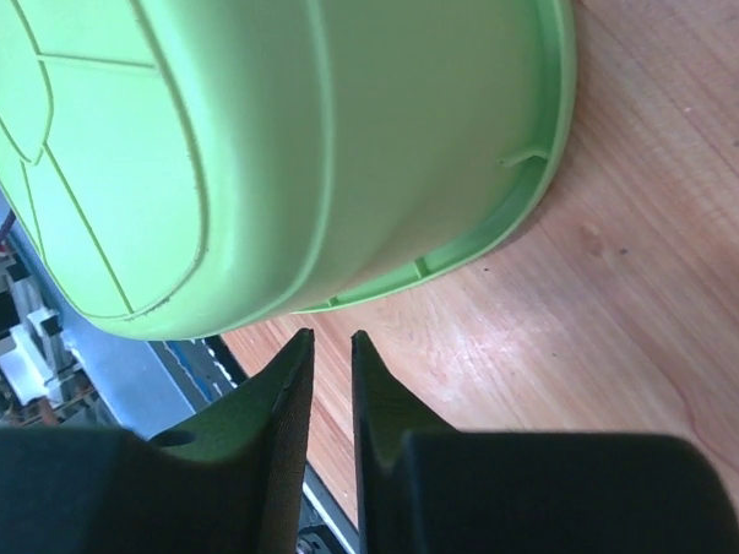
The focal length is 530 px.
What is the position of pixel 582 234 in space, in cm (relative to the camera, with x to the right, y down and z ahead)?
(5.6, -1.1, 14.1)

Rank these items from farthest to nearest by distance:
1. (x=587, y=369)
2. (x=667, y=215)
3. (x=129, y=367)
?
(x=129, y=367)
(x=587, y=369)
(x=667, y=215)

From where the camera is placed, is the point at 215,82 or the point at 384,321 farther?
the point at 384,321

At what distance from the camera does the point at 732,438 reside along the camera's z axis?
0.138 meters

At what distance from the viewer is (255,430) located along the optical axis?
0.254ft

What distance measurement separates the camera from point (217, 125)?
93mm

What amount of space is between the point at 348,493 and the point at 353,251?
24.4 cm

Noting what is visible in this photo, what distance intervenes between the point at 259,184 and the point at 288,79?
0.78 inches

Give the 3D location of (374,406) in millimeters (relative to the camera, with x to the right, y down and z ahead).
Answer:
(1, 22, 90)

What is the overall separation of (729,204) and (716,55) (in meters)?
0.031

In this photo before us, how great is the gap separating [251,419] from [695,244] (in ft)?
0.348

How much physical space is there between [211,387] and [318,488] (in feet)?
0.387

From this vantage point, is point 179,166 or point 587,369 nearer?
point 179,166

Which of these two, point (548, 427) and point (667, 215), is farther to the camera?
point (548, 427)

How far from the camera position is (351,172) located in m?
0.106

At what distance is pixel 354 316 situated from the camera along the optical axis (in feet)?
0.765

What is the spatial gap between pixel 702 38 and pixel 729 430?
96 mm

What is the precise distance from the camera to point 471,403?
20.4 cm

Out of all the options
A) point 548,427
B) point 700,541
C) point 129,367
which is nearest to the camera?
point 700,541

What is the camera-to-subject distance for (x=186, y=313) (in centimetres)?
14.0

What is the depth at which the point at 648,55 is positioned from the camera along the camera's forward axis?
0.112 metres

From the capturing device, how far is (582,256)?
0.144m

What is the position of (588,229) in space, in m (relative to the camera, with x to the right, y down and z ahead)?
(0.057, -0.012, 0.139)
